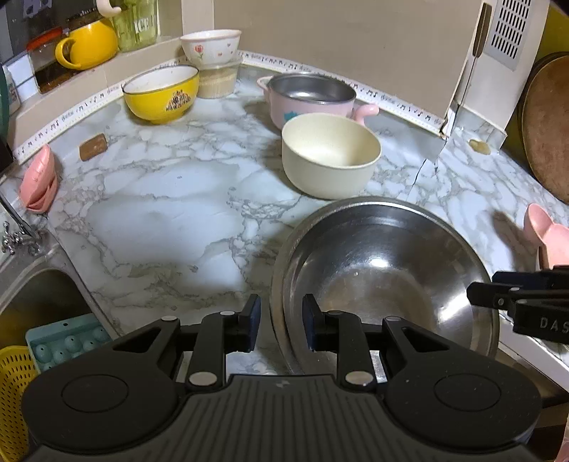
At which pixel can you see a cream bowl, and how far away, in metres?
[330, 152], 0.342 metres

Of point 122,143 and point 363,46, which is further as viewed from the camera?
point 122,143

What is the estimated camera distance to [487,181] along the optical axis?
367 millimetres

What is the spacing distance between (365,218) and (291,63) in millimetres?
358

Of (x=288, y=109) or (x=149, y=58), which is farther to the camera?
(x=149, y=58)

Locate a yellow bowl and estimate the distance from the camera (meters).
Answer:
[162,92], 0.317 meters

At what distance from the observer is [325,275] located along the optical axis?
212 millimetres

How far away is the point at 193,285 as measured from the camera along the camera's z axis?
22.7 cm

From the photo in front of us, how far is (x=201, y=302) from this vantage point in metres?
0.218

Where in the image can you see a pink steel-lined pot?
[309,95]

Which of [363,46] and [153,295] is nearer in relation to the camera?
[153,295]

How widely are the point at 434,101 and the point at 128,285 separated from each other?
45.5cm

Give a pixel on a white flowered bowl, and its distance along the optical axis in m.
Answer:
(210,46), 0.351 m

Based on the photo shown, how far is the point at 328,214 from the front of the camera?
0.205 m

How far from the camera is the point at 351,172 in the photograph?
25.0 centimetres

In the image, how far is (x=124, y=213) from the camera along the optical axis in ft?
0.890

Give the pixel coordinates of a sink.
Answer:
[36, 295]

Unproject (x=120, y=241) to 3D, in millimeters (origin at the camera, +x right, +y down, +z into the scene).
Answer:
(-173, 5, 249)

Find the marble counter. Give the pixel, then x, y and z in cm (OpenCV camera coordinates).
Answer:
(160, 220), at (-13.1, -1.7, 26.7)

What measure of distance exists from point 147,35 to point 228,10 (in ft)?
0.556

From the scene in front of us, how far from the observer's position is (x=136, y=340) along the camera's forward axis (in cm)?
7.6

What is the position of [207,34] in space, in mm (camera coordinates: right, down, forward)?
(-147, -400, 399)

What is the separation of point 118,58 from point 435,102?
0.525 metres
